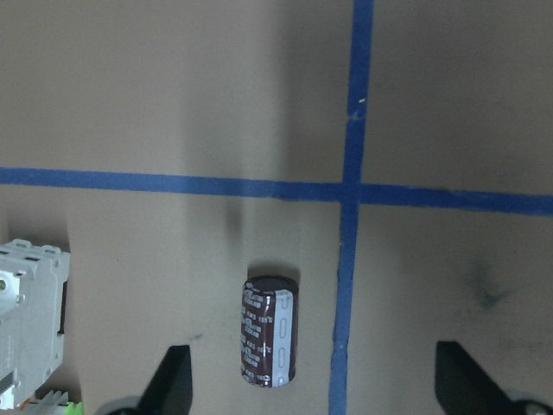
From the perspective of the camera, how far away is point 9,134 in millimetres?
221

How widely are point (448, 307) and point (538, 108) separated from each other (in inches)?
4.44

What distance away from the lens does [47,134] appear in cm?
21.9

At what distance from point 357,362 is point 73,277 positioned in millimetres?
173

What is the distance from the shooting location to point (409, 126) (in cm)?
20.5

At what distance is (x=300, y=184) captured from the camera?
214 mm

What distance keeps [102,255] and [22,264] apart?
0.135 feet

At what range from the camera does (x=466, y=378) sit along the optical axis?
12.0 cm

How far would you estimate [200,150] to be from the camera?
0.215m

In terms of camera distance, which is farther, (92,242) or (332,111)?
(92,242)

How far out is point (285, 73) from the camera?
0.672ft

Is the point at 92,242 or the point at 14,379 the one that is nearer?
the point at 14,379

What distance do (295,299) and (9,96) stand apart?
0.623 feet

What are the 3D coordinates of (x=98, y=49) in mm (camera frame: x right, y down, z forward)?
(-95, -82, 209)

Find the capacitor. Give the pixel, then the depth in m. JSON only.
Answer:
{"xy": [270, 330], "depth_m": 0.198}

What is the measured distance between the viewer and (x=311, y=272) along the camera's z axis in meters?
0.223

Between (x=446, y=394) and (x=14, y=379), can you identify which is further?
(x=14, y=379)

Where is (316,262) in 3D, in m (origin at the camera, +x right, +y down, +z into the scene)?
(0.020, 0.031, 0.222)
